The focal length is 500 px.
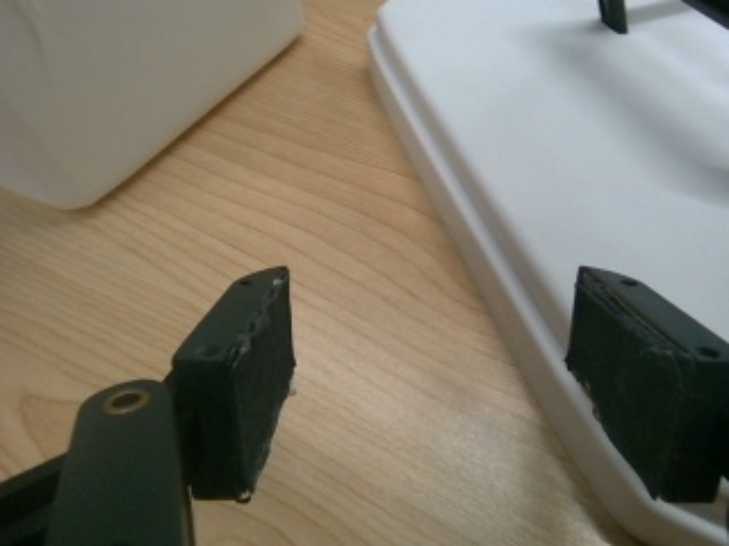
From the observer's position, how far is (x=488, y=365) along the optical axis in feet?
0.46

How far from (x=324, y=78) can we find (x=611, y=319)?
0.20 m

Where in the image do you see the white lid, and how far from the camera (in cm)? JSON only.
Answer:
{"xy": [611, 146], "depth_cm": 14.8}

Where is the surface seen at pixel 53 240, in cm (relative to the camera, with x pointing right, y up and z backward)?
(-11.8, 1.3, -19.4)

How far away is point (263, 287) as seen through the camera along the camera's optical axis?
0.09 meters

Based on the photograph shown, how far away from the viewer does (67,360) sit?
6.30 inches

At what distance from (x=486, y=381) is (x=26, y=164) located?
0.17 m

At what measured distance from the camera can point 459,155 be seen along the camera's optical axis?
0.523 ft

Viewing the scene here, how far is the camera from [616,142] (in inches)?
5.87

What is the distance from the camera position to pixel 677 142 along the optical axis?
0.476 ft

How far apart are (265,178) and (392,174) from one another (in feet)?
0.17

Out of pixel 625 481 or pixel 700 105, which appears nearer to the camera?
pixel 625 481

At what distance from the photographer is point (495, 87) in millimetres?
174

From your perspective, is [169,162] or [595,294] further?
[169,162]

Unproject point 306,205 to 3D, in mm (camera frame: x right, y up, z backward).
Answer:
(-22, 25, -188)

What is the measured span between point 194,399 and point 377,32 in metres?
0.20

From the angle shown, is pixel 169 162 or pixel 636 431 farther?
pixel 169 162

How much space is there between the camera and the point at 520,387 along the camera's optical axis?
0.444ft
